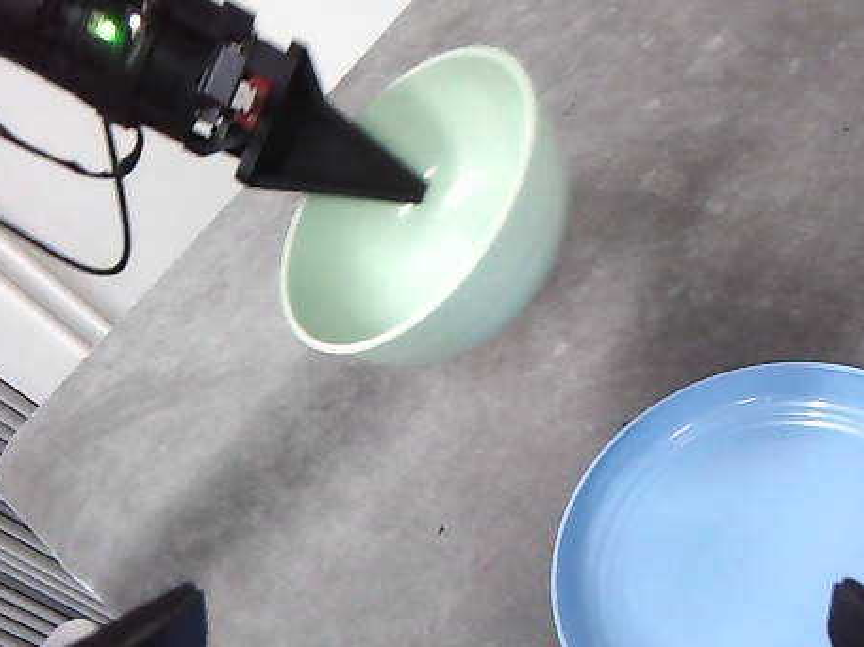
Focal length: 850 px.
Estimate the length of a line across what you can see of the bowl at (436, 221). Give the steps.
Actual size ≈ 13.6 cm
Edges: (349, 357), (527, 72)
Size in the image = √((527 - 349)² + (357 - 72)²) = 336 px
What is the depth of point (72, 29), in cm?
33.4
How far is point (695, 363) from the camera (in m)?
0.475
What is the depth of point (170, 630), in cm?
11.2
